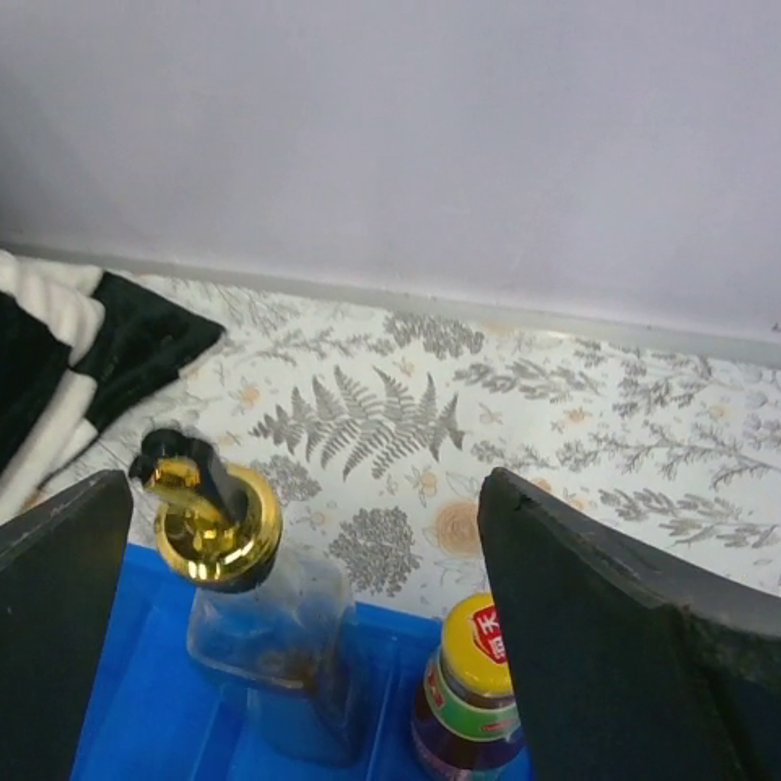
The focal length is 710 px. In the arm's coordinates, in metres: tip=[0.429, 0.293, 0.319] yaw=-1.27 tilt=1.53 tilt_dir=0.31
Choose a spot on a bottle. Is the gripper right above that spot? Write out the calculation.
Bottle: at (270, 622)
Where the gripper would land: (374, 753)
Offset right in the picture ≈ -0.023 m
Offset up in the picture ≈ 0.005 m
Picture right, in the arm's axes = (cos(yaw), sin(yaw)) = (cos(-1.27), sin(-1.27)) = (0.296, -0.955)
Picture up, in the arm's axes = (-sin(yaw), cos(yaw)) = (0.955, 0.296)
Move = offset right × picture right + offset up × picture up = -0.023 × (0.296, -0.955) + 0.005 × (0.955, 0.296) = (-0.002, 0.023) m
New position = tip + move = (0.429, 0.293) + (-0.002, 0.023) = (0.427, 0.316) m
Distance to move = √((-0.002)² + 0.023²) = 0.023 m
Lined up (within 0.02 m)? 0.023 ≥ 0.02, so no
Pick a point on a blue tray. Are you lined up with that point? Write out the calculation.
Blue tray: at (161, 733)
Where the gripper would land: (374, 753)
Offset right in the picture ≈ -0.124 m
Offset up in the picture ≈ 0.018 m
Picture right, in the arm's axes = (cos(yaw), sin(yaw)) = (cos(-1.27), sin(-1.27)) = (0.296, -0.955)
Picture up, in the arm's axes = (-sin(yaw), cos(yaw)) = (0.955, 0.296)
Move = offset right × picture right + offset up × picture up = -0.124 × (0.296, -0.955) + 0.018 × (0.955, 0.296) = (-0.020, 0.124) m
New position = tip + move = (0.429, 0.293) + (-0.020, 0.124) = (0.409, 0.417) m
Distance to move = √((-0.020)² + 0.124²) = 0.126 m
Lined up (within 0.02 m)? 0.126 ≥ 0.02, so no
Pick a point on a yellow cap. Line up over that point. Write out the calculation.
Yellow cap: at (472, 641)
Where the gripper would land: (374, 753)
Offset right in the picture ≈ 0.042 m
Offset up in the picture ≈ 0.002 m
Picture right, in the arm's axes = (cos(yaw), sin(yaw)) = (cos(-1.27), sin(-1.27)) = (0.296, -0.955)
Picture up, in the arm's axes = (-sin(yaw), cos(yaw)) = (0.955, 0.296)
Move = offset right × picture right + offset up × picture up = 0.042 × (0.296, -0.955) + 0.002 × (0.955, 0.296) = (0.014, -0.040) m
New position = tip + move = (0.429, 0.293) + (0.014, -0.040) = (0.443, 0.253) m
Distance to move = √(0.014² + (-0.040)²) = 0.042 m
Already lined up (within 0.02 m)? 0.042 ≥ 0.02, so no
